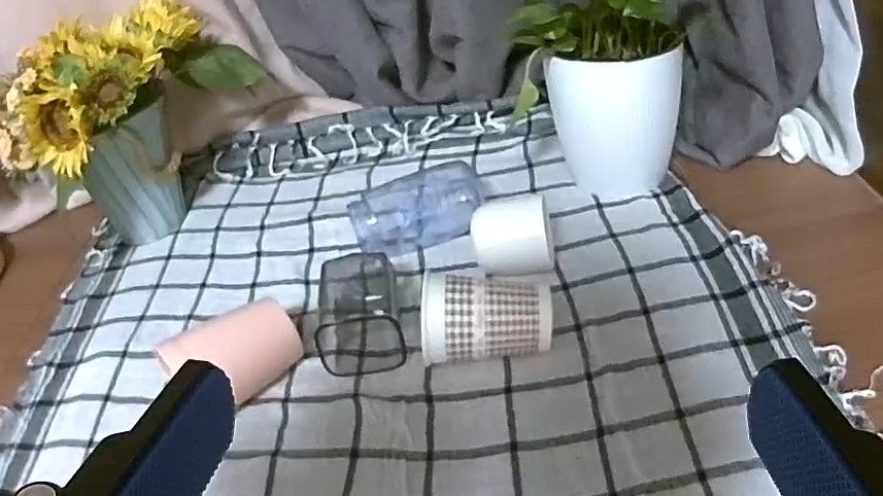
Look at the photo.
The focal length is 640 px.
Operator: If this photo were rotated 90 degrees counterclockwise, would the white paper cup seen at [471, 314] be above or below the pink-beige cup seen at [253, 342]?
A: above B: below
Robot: A
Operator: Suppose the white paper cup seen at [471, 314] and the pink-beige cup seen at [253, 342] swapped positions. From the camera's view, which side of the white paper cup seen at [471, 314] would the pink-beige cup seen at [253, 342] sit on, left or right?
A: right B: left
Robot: A
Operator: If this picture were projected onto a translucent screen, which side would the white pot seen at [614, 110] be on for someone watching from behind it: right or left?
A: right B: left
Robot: B
